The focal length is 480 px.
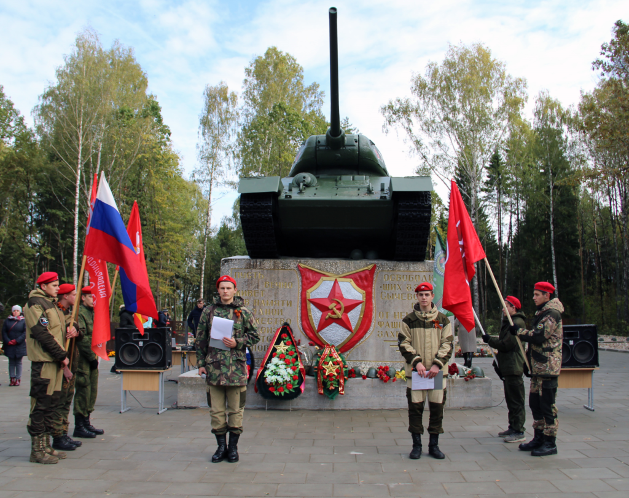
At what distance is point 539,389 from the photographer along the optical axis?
464cm

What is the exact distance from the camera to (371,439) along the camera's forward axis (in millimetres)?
5133

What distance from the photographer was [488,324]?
26797 millimetres

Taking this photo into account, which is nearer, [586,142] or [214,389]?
[214,389]

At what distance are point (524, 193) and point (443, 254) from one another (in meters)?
24.0

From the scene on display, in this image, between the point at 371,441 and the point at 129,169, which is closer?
the point at 371,441

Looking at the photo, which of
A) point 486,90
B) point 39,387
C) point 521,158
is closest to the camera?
point 39,387

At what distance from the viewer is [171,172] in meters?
26.5

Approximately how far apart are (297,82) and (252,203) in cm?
2369

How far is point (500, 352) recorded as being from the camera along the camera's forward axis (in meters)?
5.34

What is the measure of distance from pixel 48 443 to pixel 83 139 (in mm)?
21309

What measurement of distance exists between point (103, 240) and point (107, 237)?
0.17 feet

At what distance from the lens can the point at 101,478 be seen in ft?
13.0

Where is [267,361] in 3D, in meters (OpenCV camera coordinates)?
(-0.64, 1.54, 6.60)

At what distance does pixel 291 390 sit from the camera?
21.3 feet

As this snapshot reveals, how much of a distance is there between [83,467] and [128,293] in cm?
257

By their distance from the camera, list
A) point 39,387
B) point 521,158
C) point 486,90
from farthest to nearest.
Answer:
point 521,158
point 486,90
point 39,387

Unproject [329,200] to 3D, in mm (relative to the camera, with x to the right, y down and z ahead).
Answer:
(227, -728, 7281)

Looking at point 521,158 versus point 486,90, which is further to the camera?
point 521,158

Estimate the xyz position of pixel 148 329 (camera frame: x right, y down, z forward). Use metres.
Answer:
(-2.33, 1.13, 6.75)

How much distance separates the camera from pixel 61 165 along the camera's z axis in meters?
24.5

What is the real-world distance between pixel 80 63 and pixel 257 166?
968 cm

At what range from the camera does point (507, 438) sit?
508 centimetres
